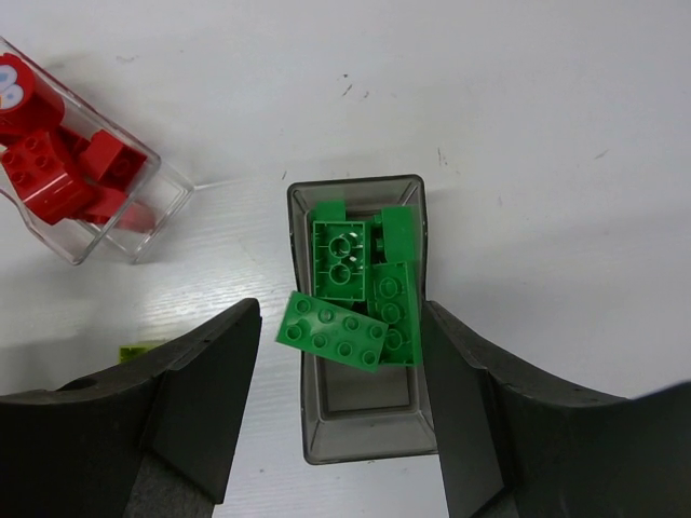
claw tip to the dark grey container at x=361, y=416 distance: 0.173 meters.
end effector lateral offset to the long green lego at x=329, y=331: 0.009 meters to the left.
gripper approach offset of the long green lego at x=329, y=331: 0.046 meters.
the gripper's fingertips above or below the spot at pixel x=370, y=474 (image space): Above.
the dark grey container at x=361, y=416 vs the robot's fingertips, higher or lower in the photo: Lower.
